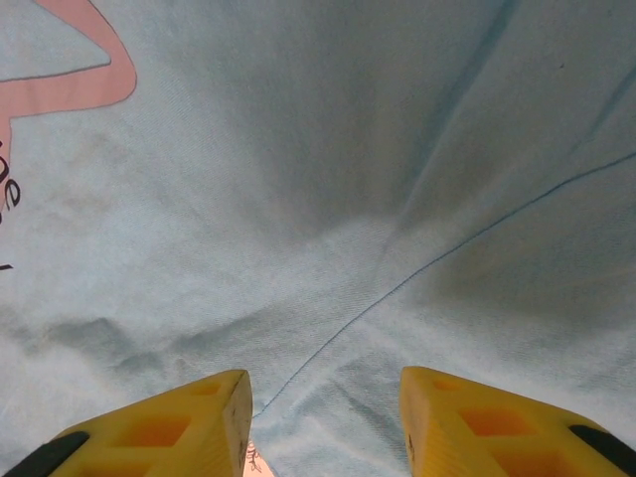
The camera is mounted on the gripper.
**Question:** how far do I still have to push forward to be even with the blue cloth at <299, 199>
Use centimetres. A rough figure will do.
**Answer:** 5

